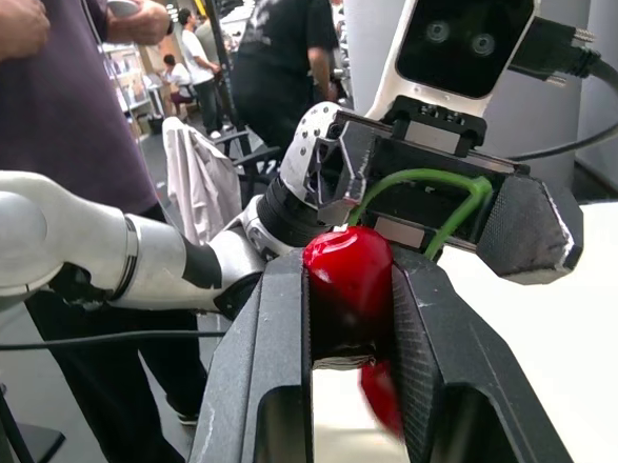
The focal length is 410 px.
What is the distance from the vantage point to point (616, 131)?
15.2cm

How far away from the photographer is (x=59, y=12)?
690 mm

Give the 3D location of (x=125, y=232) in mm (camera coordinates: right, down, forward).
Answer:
(-125, 1, 280)

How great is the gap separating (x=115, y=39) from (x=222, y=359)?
99.4 cm

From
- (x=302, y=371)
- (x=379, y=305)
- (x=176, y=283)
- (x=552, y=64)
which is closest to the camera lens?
(x=302, y=371)

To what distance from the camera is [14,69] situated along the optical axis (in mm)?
625

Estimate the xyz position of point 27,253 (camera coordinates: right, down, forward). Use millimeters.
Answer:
(-159, 12, 230)

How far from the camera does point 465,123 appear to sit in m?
0.147

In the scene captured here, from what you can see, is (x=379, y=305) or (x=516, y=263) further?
(x=516, y=263)

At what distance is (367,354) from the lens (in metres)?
0.084

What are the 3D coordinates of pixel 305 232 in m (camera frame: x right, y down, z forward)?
(-0.002, 0.001, 0.317)

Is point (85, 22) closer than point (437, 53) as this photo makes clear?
No

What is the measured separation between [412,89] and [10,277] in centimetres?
23.2

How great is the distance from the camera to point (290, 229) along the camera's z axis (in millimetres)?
315

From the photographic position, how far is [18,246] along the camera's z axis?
0.225 metres

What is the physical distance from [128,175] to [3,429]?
64.1 cm

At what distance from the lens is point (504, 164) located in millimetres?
142

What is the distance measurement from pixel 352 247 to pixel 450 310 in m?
0.024

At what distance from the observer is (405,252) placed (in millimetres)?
92

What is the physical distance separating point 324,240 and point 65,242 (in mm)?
218

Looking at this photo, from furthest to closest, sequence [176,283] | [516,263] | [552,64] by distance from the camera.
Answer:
1. [176,283]
2. [552,64]
3. [516,263]

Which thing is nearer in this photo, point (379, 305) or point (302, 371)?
point (302, 371)
